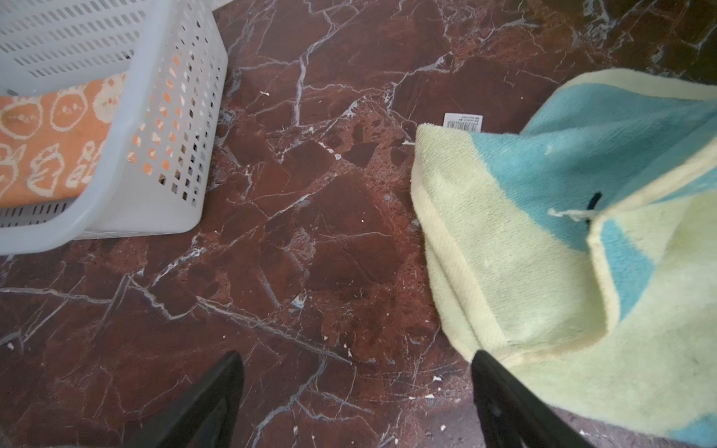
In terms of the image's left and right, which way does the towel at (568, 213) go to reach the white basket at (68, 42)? Left
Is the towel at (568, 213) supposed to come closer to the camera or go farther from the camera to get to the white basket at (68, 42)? Farther
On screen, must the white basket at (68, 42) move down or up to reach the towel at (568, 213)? Down
